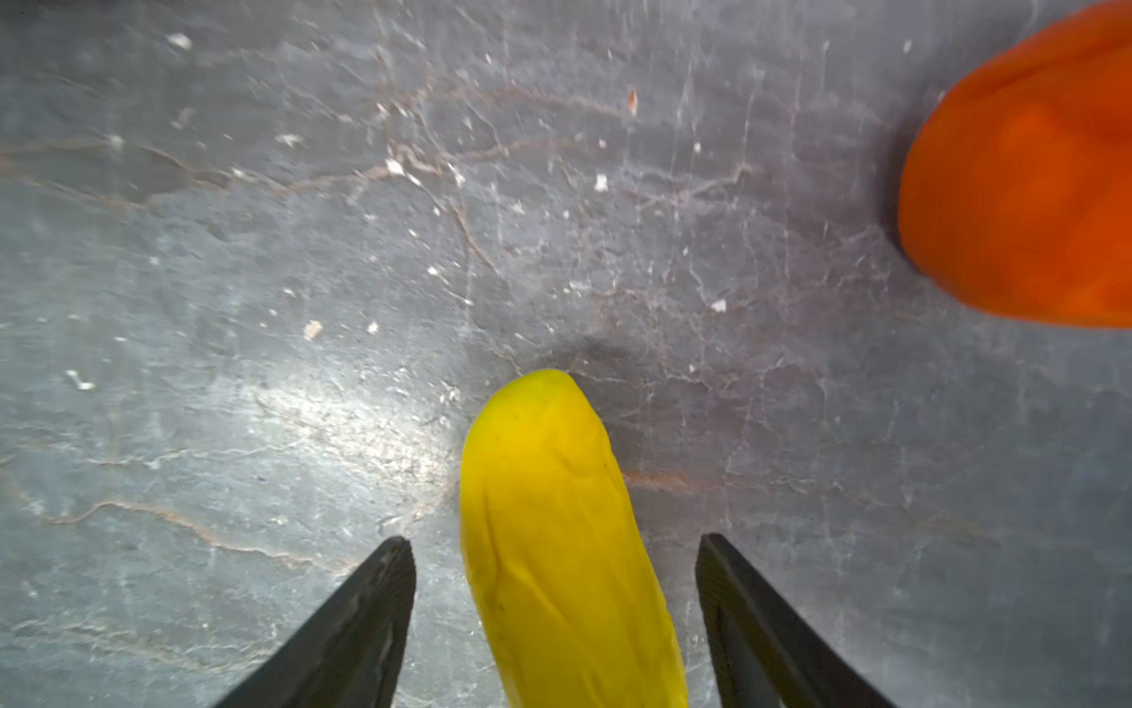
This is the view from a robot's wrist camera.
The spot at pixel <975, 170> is three centimetres above the table.
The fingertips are four centimetres off the table.
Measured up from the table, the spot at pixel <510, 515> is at four centimetres.
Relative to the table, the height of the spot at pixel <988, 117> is three centimetres.
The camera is thirteen centimetres above the table.
